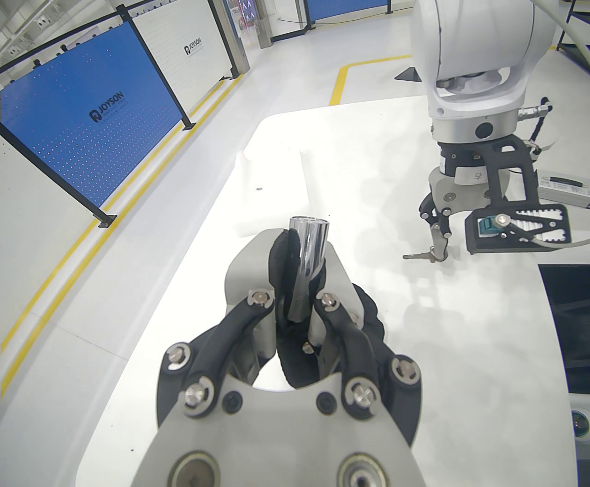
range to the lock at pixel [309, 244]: 10 centimeters
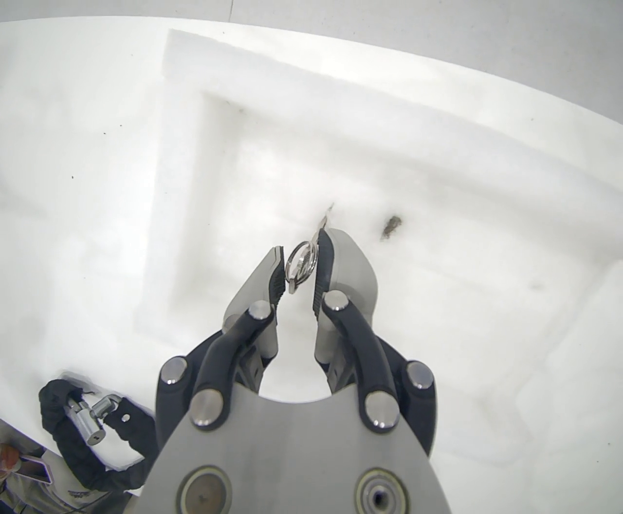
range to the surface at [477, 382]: 15 centimeters
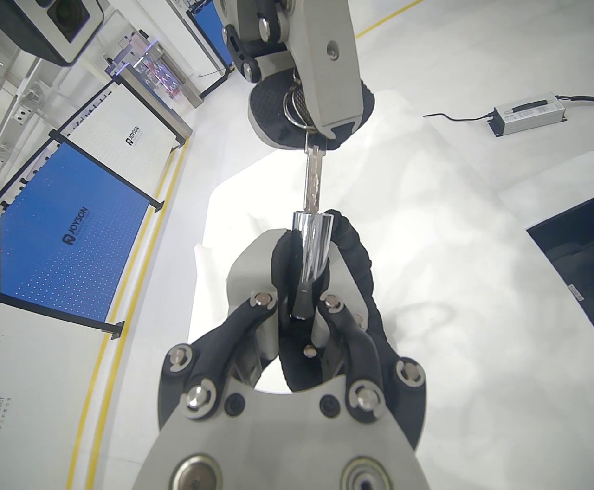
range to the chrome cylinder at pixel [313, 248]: 10 centimeters
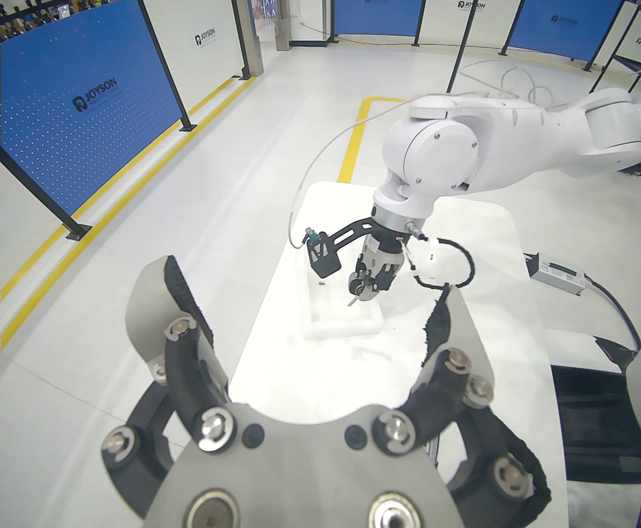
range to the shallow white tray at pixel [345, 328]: 47 centimeters
